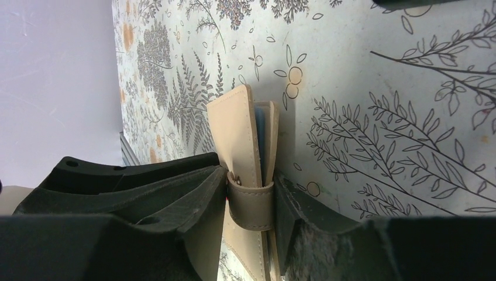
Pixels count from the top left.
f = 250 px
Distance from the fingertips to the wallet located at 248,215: 27 mm.
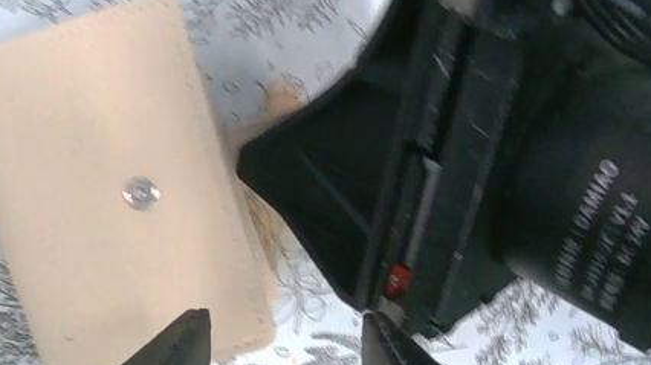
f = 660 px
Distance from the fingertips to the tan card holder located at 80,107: 100 mm.
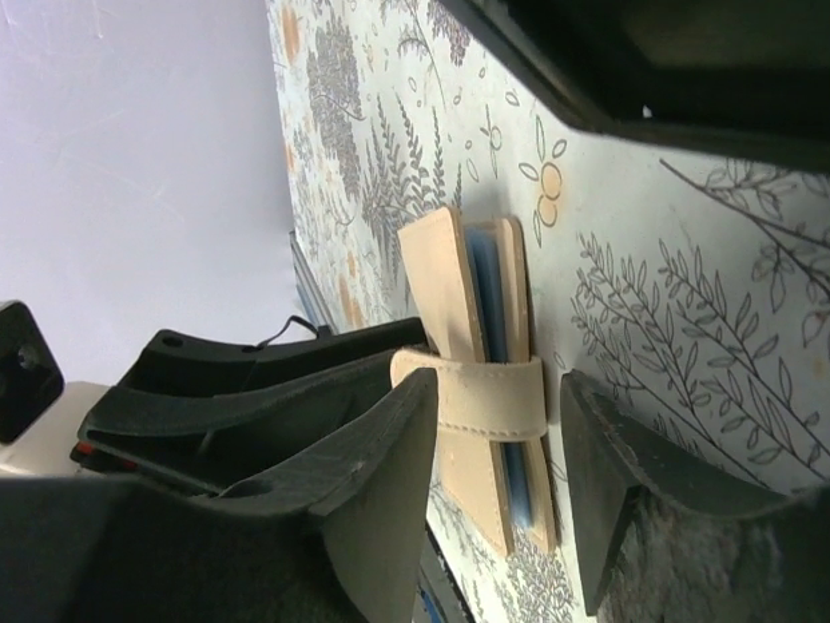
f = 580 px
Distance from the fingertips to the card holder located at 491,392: 11 mm.
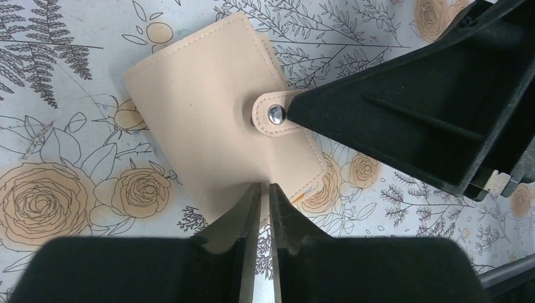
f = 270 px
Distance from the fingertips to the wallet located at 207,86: 61 mm.
